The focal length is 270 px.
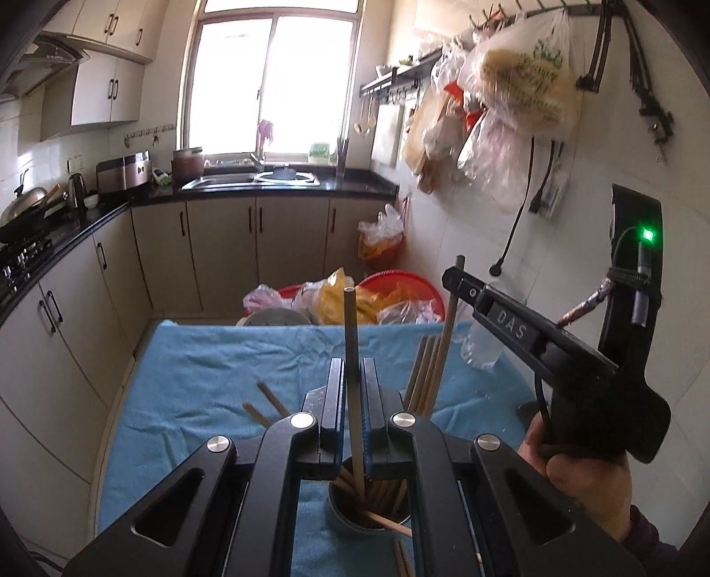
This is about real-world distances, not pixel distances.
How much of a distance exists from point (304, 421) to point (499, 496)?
6.1cm

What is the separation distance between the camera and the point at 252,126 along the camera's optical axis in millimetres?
1504

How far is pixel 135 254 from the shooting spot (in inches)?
44.93

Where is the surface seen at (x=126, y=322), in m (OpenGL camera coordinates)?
(-1.182, -0.142, -1.055)

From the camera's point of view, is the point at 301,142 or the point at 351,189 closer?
the point at 351,189

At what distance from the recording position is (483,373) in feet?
1.52

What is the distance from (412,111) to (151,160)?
167.3 centimetres

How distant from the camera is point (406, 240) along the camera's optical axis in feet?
4.07

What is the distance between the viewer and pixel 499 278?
675mm

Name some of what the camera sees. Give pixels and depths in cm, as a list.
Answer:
- countertop (284, 189): 121.0 cm
- basin (399, 289): 94.9 cm
- towel (199, 368): 38.2 cm
- chopsticks (428, 373): 20.9 cm

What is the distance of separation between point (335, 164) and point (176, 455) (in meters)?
1.80

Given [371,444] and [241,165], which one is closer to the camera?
[371,444]

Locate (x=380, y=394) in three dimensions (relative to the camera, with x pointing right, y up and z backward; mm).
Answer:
(10, -37, -97)

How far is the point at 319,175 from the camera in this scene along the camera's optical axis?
5.126 ft

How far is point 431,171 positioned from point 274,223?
78.9 centimetres

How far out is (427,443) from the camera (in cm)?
6.9

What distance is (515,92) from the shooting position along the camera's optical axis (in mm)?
333

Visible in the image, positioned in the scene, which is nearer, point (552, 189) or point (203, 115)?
point (552, 189)
